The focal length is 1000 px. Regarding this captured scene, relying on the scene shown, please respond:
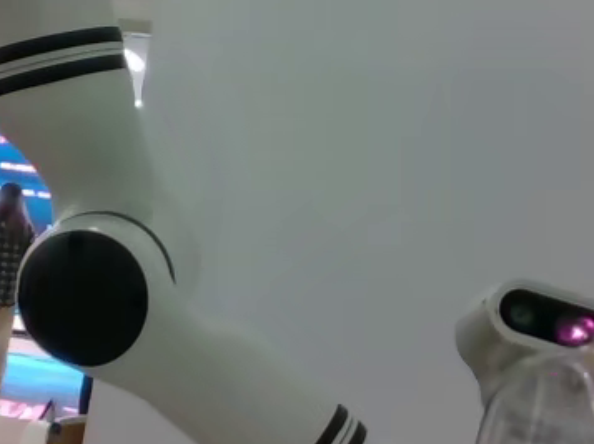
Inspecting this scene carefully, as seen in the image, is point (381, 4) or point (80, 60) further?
point (381, 4)

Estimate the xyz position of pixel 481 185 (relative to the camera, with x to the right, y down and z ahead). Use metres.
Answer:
(0.137, -0.027, 0.750)

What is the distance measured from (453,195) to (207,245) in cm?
19.4

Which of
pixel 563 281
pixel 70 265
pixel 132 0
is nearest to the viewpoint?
pixel 70 265

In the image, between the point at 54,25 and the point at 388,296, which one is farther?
the point at 388,296

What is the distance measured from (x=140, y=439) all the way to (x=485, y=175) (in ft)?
1.095

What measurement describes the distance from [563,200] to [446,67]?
0.427 feet

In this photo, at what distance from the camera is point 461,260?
751 mm

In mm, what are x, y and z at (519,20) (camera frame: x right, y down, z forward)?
(166, -150, 749)

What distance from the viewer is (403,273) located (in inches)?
29.86

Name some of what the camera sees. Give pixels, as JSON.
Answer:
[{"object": "glasses", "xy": [581, 443]}]

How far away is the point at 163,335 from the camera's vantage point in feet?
1.446

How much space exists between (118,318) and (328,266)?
35.1 cm

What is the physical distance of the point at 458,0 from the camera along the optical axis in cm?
75.7

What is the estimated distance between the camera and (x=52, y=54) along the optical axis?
17.33 inches

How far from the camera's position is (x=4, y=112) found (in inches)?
17.58

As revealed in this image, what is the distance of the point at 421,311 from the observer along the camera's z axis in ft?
2.477

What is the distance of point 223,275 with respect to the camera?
78.5 centimetres
